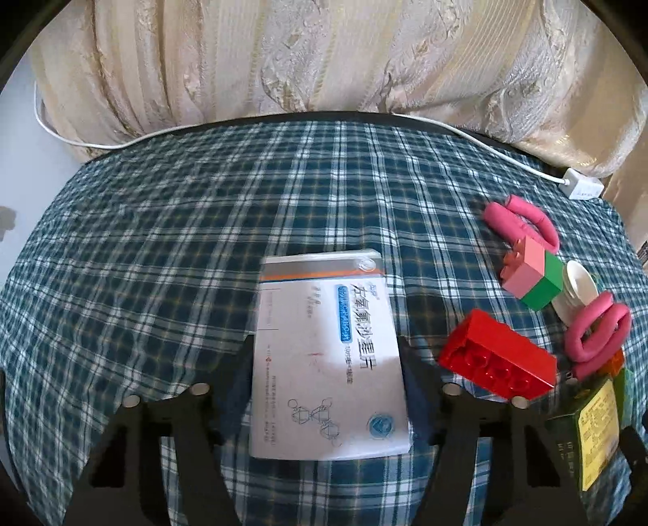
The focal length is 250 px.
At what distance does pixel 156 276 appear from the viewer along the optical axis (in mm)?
151

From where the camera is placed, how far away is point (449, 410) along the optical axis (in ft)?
0.212

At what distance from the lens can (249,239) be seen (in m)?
0.170

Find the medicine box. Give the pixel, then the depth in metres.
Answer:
(328, 356), 0.099 metres

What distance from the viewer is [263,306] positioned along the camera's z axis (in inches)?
4.48

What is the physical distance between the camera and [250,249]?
6.49 inches

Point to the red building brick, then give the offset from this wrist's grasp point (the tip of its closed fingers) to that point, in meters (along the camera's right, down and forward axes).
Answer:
[496, 360], offset (0.081, 0.006, -0.038)

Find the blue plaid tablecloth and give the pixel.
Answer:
(161,251)

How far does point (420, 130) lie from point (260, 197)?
0.254m

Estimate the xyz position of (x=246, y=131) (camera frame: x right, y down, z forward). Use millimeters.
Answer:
(-106, -193, 284)

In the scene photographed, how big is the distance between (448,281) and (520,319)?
6.2 centimetres

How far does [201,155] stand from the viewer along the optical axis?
0.250m

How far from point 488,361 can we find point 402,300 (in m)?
0.062

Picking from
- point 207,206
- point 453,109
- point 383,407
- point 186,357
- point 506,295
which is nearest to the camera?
point 383,407

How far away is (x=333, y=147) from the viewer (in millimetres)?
246

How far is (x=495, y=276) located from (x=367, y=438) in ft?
0.473

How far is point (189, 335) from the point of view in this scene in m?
0.127

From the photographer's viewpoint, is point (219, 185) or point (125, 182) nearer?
point (219, 185)

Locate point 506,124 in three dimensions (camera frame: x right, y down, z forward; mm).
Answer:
(265, -219, 242)

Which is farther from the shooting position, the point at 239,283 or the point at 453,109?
the point at 453,109
